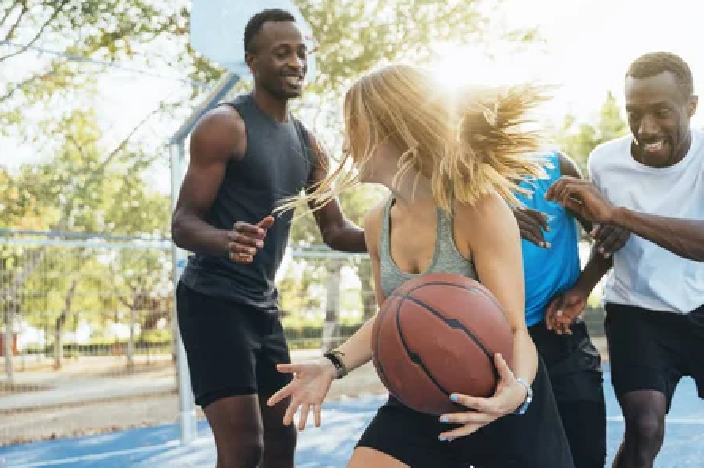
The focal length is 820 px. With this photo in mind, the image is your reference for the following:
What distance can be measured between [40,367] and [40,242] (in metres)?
1.50

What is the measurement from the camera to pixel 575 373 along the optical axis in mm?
2840

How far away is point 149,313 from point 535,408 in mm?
8145

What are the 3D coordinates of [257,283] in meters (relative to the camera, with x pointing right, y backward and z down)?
(-0.39, -3.38, 0.20)

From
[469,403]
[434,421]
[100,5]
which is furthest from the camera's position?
[100,5]

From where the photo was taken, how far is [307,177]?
12.1ft

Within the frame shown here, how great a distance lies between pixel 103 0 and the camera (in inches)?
560

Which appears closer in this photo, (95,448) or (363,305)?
(95,448)

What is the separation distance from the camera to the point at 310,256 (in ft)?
36.0

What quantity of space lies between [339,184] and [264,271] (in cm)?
110

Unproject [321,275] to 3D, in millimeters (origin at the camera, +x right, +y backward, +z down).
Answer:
(-421, -11634, 591)

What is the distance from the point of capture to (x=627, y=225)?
8.77 feet

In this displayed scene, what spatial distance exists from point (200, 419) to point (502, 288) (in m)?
8.97

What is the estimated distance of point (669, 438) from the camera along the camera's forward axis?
6.87 metres

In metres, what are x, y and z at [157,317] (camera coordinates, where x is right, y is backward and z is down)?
(-2.28, -9.78, 0.97)

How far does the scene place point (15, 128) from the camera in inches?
465

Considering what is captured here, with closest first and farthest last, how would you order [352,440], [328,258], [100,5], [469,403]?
[469,403] → [352,440] → [328,258] → [100,5]

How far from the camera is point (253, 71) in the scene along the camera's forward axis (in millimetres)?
3569

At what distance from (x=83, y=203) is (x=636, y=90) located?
973cm

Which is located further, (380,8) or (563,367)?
(380,8)

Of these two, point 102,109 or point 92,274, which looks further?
point 102,109

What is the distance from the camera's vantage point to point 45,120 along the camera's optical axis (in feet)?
38.9

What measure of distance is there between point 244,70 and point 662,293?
3.32 meters
